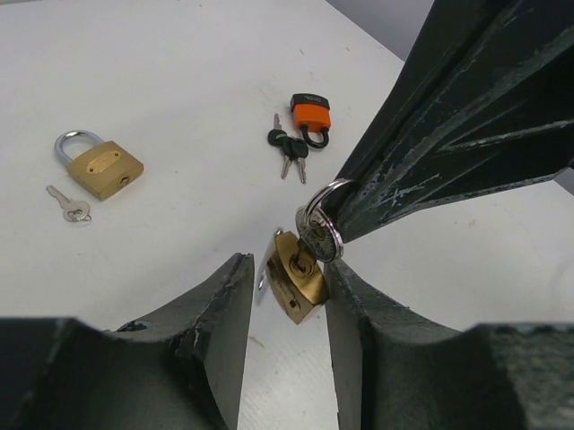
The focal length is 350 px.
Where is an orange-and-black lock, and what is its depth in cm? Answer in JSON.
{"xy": [309, 107], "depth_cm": 40.9}
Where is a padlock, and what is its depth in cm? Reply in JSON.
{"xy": [106, 167], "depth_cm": 29.8}
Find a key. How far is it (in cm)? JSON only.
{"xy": [300, 151], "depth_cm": 38.0}
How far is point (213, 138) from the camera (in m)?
0.371
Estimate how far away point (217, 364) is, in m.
0.082
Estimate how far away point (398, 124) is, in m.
0.093
